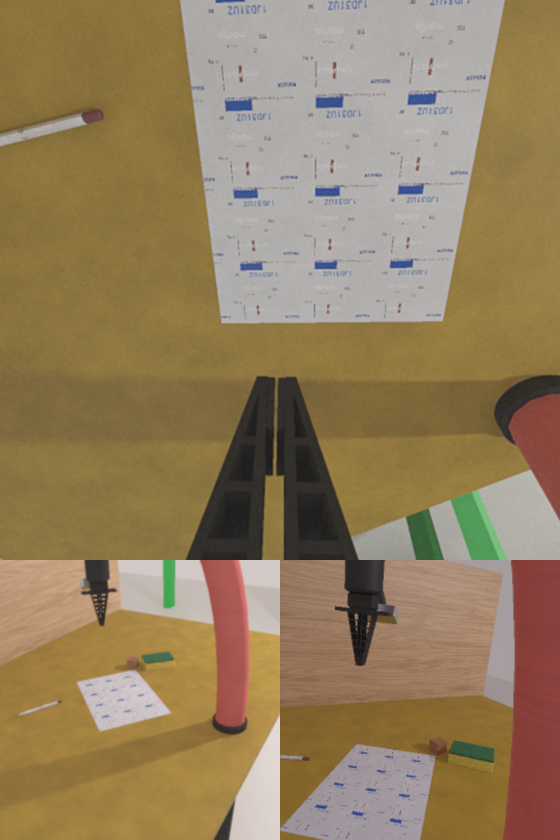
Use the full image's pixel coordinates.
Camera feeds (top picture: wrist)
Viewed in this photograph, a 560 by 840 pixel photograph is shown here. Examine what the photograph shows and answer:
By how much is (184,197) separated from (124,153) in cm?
5.5

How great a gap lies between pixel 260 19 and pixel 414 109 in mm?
123

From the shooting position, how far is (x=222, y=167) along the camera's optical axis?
1.027ft

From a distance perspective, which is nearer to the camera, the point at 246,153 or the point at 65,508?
the point at 246,153

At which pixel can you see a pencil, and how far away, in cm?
(48, 127), 29.6 cm

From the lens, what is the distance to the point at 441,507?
1741mm

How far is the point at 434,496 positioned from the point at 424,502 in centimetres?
1.7

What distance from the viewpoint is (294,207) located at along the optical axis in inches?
12.87

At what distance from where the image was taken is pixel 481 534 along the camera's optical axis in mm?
1287

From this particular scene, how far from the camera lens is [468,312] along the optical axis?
0.370 m

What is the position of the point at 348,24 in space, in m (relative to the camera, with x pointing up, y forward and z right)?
(0.170, 0.265, 0.045)

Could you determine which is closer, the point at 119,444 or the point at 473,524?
the point at 119,444

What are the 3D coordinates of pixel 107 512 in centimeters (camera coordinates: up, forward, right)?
(-31.6, 54.2, -23.6)

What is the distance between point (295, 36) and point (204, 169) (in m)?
0.114

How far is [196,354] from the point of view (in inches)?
15.95

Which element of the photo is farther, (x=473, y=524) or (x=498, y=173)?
(x=473, y=524)

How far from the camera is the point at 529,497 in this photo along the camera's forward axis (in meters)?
1.687

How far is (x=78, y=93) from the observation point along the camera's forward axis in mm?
291
